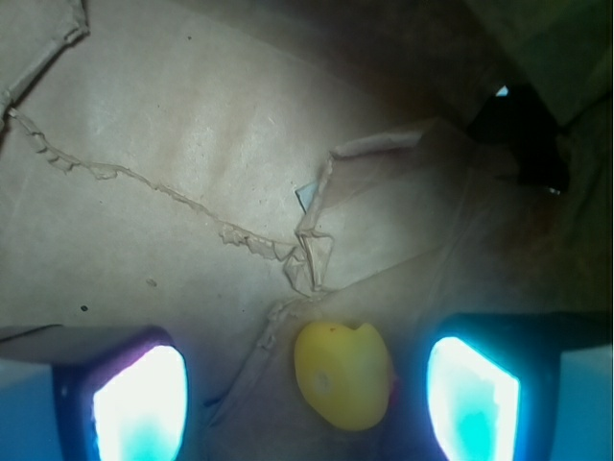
(1) Give me the range from the camera to the yellow duck at pixel <342, 375>. Report lengths in centimeters.
Solution: 9.2 centimetres
(2) Along the viewing direction, how far away is the spot at <261, 172>, in centimeters?
Solution: 11.0 centimetres
(3) does the camera sit more than 17 centimetres from the spot at <443, 80>
True or false?
Solution: False
(4) The spot at <262, 165> — depth, in centimeters?
Solution: 11.0 centimetres
